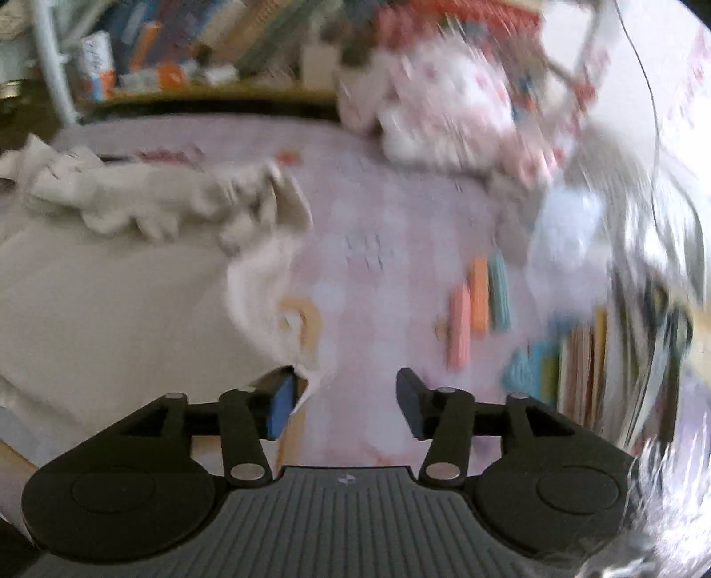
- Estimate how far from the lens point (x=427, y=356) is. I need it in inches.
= 9.4
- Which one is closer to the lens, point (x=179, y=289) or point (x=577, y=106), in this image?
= point (x=179, y=289)
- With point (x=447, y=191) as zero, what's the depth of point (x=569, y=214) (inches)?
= -3.5
